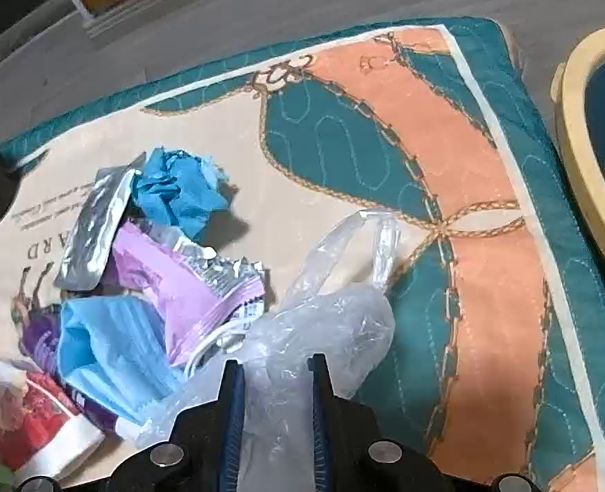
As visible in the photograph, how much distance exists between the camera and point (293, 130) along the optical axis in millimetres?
271

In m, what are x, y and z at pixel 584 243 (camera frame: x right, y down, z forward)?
(0.148, -0.003, 0.188)

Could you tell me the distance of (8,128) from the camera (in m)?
0.81

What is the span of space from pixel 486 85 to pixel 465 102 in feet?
0.07

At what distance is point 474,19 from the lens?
0.29 meters

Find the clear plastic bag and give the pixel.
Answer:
(319,323)

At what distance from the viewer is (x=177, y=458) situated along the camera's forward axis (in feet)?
0.24

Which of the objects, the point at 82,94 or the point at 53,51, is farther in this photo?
the point at 53,51

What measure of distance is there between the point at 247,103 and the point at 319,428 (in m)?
0.25

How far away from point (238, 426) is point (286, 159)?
0.19 m

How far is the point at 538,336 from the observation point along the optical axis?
0.588 ft

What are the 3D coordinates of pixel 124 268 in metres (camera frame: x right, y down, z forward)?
(-0.102, 0.012, 0.230)

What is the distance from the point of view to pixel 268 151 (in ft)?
0.88

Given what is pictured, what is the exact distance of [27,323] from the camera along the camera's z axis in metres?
0.26

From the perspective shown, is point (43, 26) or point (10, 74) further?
point (43, 26)

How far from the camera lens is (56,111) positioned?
30.20 inches

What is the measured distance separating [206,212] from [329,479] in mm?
164

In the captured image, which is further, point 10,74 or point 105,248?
point 10,74
